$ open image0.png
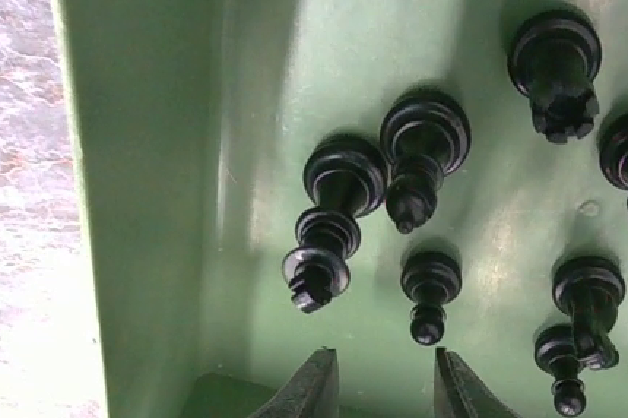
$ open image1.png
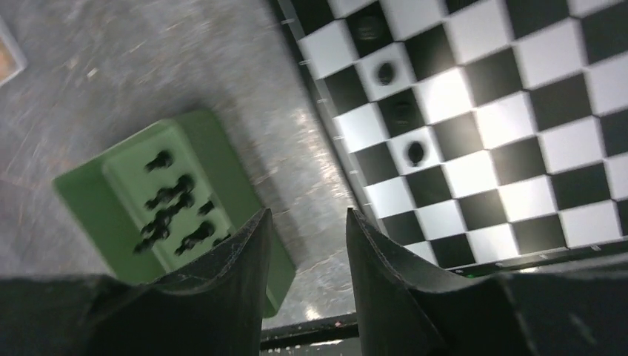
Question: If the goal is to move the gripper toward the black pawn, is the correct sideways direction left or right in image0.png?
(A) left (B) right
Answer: B

